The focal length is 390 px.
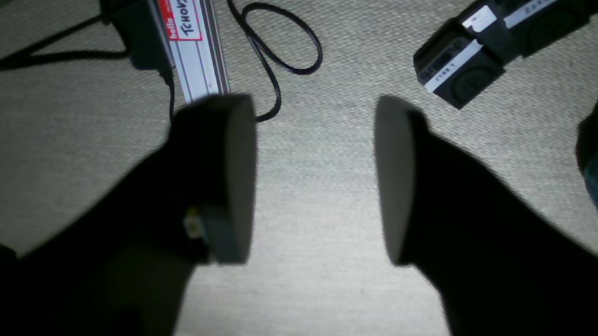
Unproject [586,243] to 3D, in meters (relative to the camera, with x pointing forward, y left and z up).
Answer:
(0.869, -0.652, -0.170)

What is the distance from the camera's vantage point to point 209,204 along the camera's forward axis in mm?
85

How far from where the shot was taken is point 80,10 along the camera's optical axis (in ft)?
2.085

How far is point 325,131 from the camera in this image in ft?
2.397

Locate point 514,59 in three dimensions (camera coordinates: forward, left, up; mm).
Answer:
(606, -344, 172)

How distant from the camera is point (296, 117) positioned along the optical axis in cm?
71.4

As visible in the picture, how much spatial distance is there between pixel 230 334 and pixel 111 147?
77.7 cm

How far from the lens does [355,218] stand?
88.1cm

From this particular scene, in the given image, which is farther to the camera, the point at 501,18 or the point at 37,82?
the point at 37,82

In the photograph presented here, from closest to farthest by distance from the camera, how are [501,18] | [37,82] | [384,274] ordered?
1. [501,18]
2. [37,82]
3. [384,274]

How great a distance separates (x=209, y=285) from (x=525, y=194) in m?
0.828

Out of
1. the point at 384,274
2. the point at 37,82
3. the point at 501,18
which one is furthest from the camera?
the point at 384,274

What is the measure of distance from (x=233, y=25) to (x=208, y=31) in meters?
0.054

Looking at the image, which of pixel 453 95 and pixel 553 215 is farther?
pixel 553 215

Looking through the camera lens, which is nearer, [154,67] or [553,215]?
[154,67]

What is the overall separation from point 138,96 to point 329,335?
93.3cm

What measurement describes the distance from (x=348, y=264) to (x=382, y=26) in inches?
24.08

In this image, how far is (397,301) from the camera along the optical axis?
3.587ft

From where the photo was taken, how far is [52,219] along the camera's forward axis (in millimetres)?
989

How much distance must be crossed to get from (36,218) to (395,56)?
0.933 meters

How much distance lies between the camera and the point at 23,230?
3.379 ft

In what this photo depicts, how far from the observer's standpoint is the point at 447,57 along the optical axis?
1.880ft

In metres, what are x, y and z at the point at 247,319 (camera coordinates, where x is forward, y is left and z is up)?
(1.230, 0.155, -0.462)
